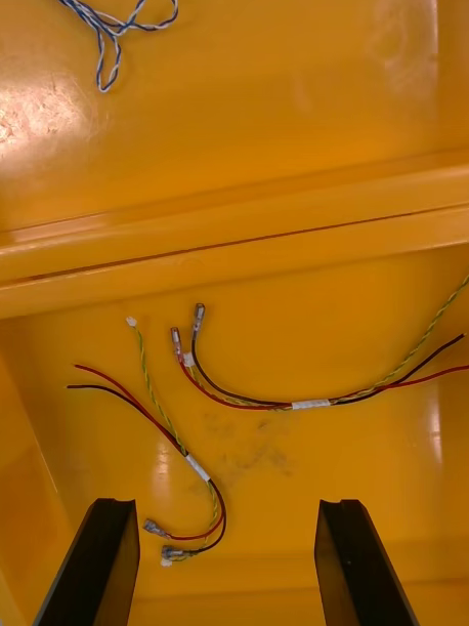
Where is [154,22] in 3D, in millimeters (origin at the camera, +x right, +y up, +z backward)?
(-40, 143, -197)

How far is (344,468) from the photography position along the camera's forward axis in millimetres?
276

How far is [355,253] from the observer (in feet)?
0.541

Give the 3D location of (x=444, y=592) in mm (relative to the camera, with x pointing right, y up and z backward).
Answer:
(158, -210, -301)

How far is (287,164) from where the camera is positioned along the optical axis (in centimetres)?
21.6

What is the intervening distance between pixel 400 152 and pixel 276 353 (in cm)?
13.1

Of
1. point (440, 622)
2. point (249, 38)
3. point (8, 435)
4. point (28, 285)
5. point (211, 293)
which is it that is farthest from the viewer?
point (440, 622)

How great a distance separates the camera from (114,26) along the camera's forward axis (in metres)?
0.197

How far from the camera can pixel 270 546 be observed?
0.303 m

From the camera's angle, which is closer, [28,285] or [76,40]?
[28,285]

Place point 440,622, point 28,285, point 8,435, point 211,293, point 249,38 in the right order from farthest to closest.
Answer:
point 440,622, point 8,435, point 211,293, point 249,38, point 28,285

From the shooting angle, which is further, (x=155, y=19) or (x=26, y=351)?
(x=26, y=351)

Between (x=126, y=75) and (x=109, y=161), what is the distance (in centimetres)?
4.4

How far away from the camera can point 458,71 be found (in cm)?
19.9

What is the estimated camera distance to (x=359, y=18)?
7.60 inches

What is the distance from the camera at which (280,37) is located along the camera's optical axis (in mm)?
197

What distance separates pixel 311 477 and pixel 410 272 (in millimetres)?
153

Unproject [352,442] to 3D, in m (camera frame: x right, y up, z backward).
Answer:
(0.079, -0.086, -0.269)

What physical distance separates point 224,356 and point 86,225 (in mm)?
113

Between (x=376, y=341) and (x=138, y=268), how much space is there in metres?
0.151

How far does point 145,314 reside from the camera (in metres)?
0.247

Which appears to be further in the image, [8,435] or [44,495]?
[44,495]

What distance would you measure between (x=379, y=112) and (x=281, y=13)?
0.221ft
